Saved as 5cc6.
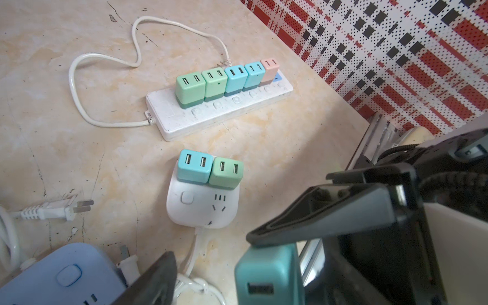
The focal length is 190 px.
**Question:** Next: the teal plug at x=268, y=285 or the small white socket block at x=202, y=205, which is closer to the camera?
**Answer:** The teal plug is closest.

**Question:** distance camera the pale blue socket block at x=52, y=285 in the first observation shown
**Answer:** Maybe 0.184 m.

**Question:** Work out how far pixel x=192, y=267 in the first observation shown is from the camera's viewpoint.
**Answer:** 0.231 m or so.

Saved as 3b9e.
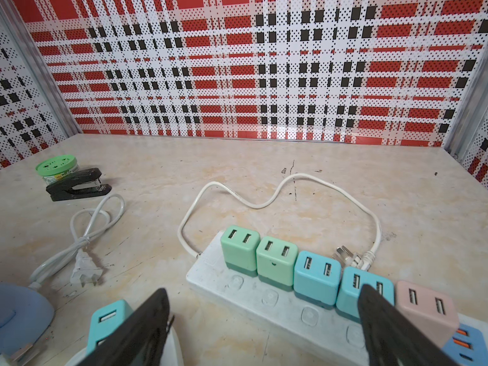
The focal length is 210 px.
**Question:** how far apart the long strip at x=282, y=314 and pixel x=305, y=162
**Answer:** Approximately 0.347 m.

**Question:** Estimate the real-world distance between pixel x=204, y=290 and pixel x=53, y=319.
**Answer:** It comes to 0.182 m.

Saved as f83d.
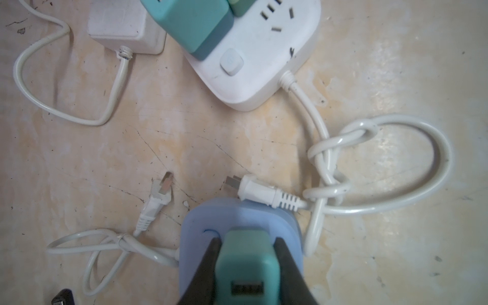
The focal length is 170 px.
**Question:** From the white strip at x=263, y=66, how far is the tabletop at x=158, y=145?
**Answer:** Just about 0.137 m.

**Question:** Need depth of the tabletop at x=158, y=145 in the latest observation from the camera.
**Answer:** Its depth is about 0.188 m.

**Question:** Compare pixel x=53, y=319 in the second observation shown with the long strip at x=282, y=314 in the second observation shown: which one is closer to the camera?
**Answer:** The long strip at x=282, y=314 in the second observation shown.

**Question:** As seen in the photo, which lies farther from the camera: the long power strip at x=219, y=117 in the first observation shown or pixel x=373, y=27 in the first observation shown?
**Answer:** Pixel x=373, y=27 in the first observation shown sits farther back.

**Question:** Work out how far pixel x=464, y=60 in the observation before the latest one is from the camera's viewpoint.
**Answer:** About 0.426 m from the camera.

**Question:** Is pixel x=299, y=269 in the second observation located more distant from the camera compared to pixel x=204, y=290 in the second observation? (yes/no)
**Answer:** no

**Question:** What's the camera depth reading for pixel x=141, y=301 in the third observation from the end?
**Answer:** I'd say 0.067 m.

